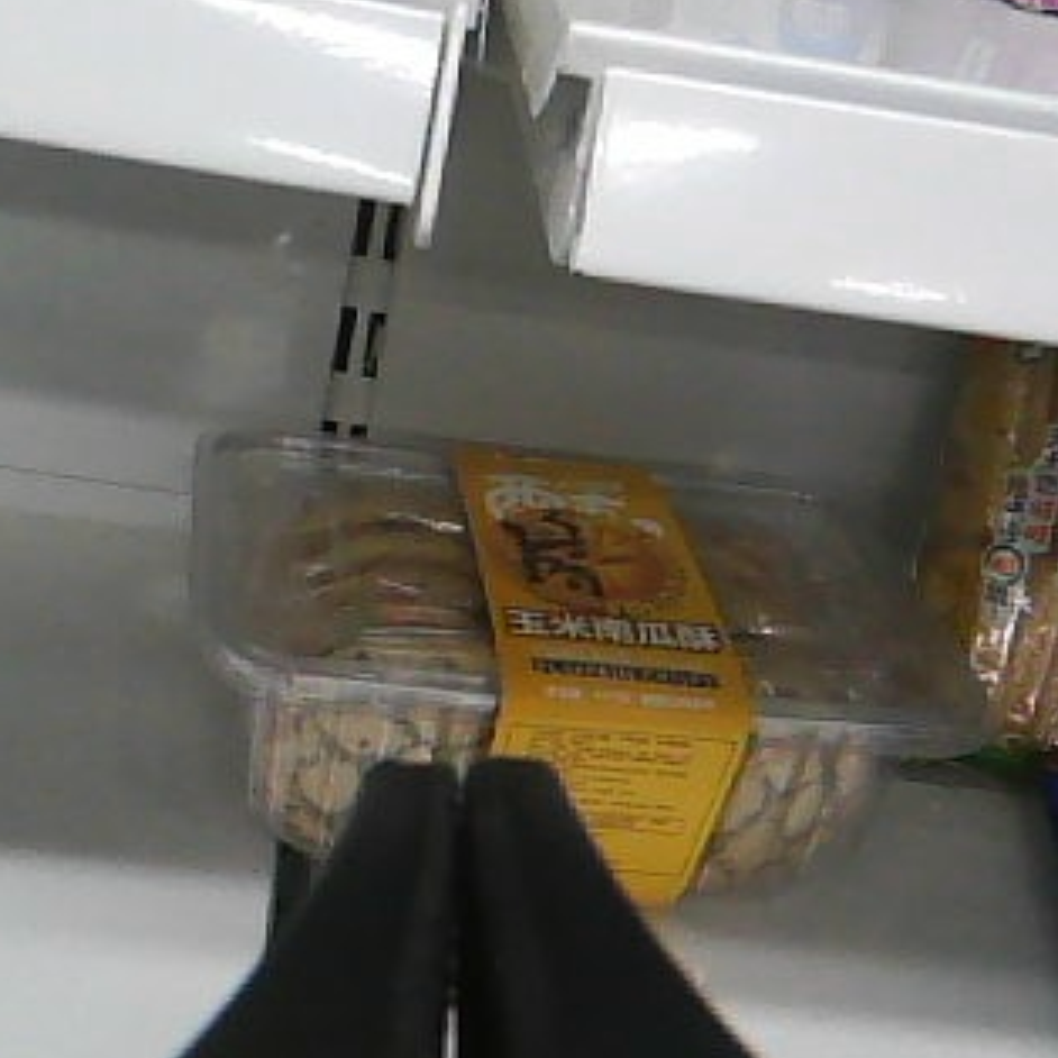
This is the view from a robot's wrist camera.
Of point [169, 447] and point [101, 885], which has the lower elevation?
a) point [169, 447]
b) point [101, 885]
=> b)
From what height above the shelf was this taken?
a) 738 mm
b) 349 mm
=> b)
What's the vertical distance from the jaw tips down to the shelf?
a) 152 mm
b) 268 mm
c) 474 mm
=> b)
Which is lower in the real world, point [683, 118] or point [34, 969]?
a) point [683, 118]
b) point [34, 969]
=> b)
